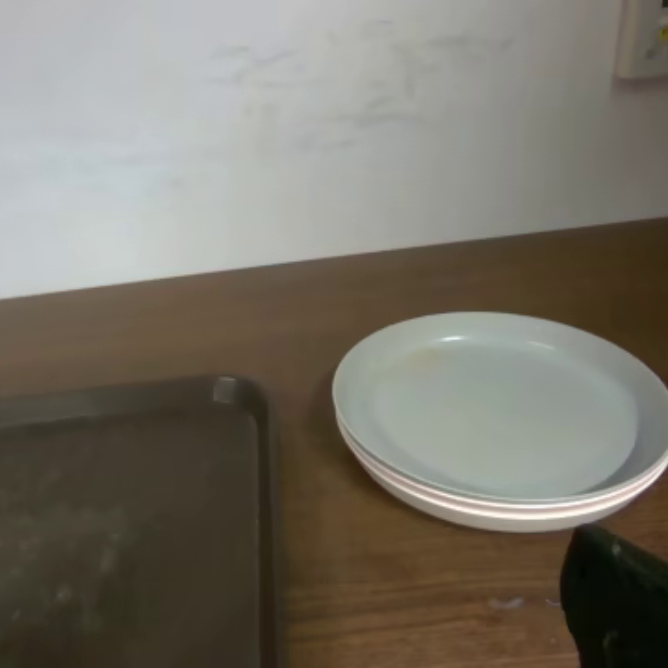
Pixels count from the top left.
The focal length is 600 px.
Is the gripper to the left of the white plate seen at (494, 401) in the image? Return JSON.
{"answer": true}
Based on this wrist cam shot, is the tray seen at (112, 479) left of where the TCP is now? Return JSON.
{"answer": true}
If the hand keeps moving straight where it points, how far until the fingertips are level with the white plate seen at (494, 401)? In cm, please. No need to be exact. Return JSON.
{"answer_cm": 26}
